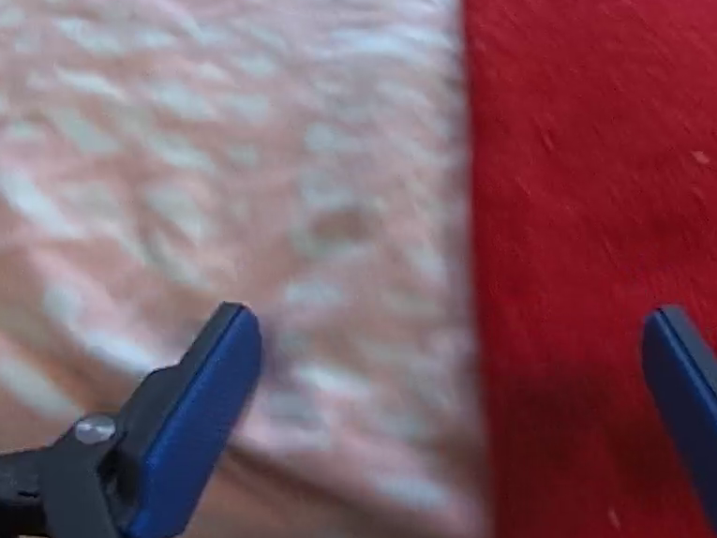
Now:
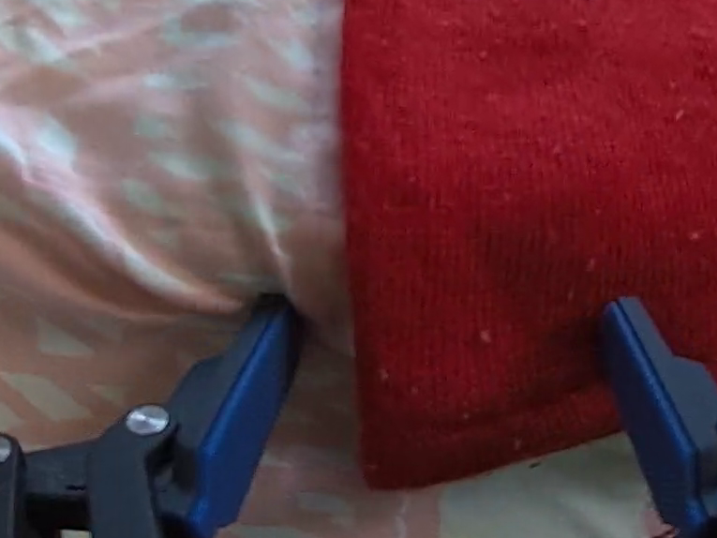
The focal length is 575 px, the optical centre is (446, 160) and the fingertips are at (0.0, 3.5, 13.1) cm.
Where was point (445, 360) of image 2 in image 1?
out of view
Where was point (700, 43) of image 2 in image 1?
out of view
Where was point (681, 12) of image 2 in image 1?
out of view
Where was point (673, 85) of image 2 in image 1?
out of view
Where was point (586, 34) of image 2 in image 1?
[702, 204]
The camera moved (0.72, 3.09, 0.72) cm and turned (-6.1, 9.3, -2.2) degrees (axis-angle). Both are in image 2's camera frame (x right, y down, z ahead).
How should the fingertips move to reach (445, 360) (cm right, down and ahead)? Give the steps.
In image 1: out of view, so can't triangulate
Depth ≈ 9.9 cm
Right of the camera ≈ 0.0 cm
Down from the camera ≈ 3.6 cm
Offset = (right, down, depth) - fingertips = (0.0, 3.6, 9.9) - (0.0, 3.5, 13.1) = (0.0, 0.1, -3.2) cm
If I closed now, would that point be between the fingertips? maybe
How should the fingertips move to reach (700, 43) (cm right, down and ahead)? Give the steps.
In image 1: out of view, so can't triangulate
Depth ≈ 15.3 cm
Right of the camera ≈ 7.4 cm
Down from the camera ≈ -3.4 cm
Offset = (right, down, depth) - fingertips = (7.4, -3.4, 15.3) - (0.0, 3.5, 13.1) = (7.4, -6.9, 2.2) cm
If I closed now, would that point be between the fingertips? no
